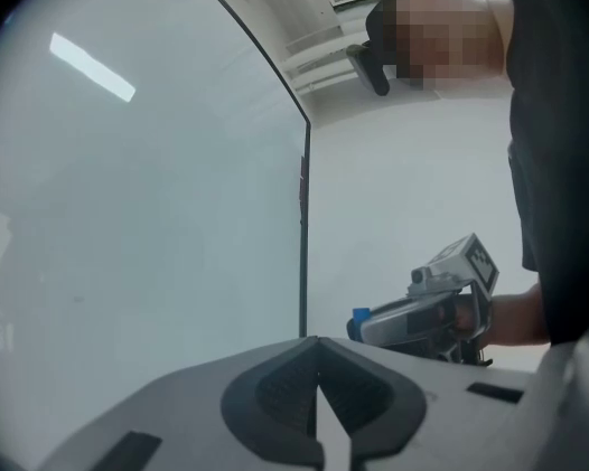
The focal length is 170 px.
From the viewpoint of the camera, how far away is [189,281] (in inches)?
5.38

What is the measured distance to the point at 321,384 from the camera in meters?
0.086

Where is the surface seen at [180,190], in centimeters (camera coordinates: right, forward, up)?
(-10.4, 14.2, 4.2)

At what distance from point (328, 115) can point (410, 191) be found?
103.6cm

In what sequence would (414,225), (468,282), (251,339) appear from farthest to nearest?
(414,225) > (251,339) > (468,282)

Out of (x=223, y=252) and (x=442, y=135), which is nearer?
(x=223, y=252)

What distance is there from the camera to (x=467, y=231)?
562mm

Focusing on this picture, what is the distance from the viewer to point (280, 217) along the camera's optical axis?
0.273m

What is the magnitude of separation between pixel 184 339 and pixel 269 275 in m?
0.131

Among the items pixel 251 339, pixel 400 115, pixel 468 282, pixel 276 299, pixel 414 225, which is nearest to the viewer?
pixel 468 282

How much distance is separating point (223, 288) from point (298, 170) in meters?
0.278

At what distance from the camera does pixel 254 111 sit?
0.807ft

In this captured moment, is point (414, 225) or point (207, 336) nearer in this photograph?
point (207, 336)

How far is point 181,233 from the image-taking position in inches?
5.45

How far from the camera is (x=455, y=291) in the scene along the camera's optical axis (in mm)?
120

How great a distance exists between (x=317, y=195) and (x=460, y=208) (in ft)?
2.659

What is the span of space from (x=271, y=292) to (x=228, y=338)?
0.085 meters

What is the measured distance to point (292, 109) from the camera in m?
0.371

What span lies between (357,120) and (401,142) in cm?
43.3

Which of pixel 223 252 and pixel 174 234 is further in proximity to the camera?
pixel 223 252

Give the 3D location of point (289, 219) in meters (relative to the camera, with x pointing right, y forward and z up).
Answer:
(-0.009, 0.294, 0.027)

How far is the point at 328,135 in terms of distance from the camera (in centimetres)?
121.1

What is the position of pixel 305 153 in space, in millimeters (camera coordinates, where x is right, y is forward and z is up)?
(22, 392, 198)
